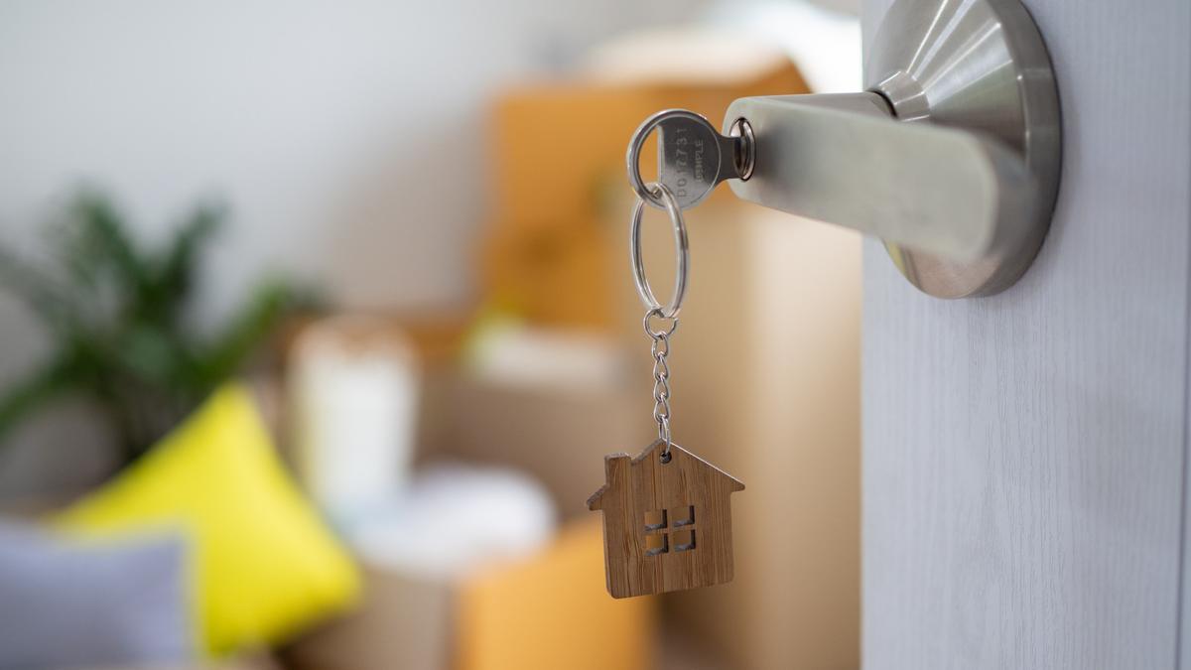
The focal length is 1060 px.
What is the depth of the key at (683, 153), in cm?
27.0
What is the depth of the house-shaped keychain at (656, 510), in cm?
29.4
